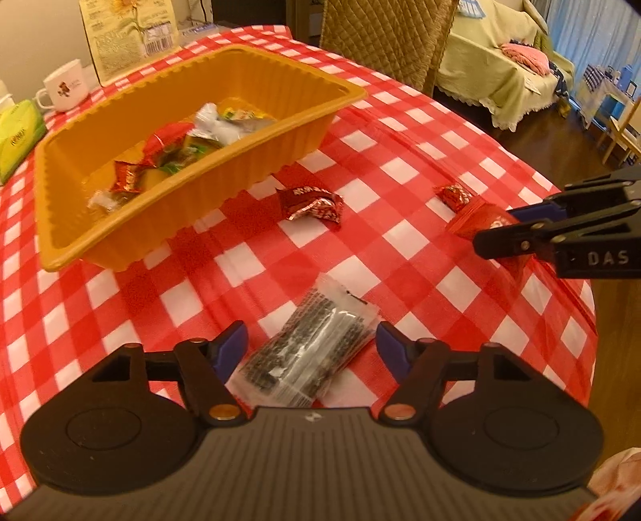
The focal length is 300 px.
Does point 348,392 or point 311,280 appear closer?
point 348,392

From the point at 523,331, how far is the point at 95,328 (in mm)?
316

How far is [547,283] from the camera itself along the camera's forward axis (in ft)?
0.653

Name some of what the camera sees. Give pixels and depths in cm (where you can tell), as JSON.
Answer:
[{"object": "orange ribbed tray", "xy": [281, 132], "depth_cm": 19.0}, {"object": "black-and-clear snack packet", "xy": [309, 353]}]

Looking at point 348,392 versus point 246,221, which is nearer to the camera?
point 348,392

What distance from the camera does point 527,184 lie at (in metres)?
0.269

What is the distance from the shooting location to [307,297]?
17.6 centimetres

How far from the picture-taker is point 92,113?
228 mm

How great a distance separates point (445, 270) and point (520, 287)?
7.1 centimetres

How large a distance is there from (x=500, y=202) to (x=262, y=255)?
227 millimetres

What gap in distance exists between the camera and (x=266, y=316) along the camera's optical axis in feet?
0.600

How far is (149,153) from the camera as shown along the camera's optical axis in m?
0.219

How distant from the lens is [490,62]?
1243mm

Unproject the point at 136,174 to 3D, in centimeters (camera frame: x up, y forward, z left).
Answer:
(7.5, 23.9, 16.6)

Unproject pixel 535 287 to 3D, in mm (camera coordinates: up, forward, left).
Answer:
(-28, 197, -185)

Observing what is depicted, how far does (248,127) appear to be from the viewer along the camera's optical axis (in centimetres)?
25.2

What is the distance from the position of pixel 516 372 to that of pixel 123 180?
30.0cm

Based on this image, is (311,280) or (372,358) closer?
(372,358)
